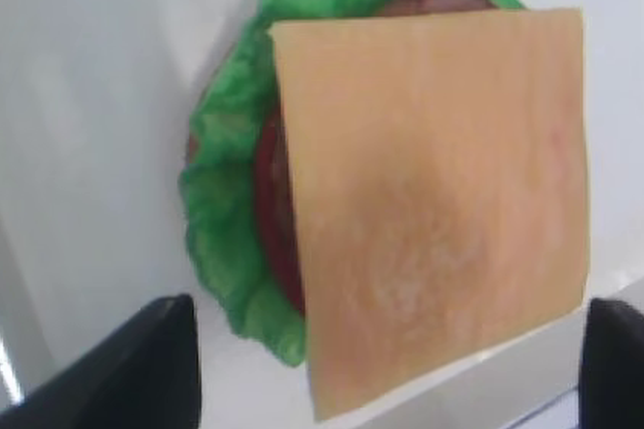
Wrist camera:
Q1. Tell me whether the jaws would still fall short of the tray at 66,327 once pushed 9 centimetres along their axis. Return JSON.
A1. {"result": false}

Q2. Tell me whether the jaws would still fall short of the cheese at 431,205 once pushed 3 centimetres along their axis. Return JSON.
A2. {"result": true}

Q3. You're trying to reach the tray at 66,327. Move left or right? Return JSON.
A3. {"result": "left"}

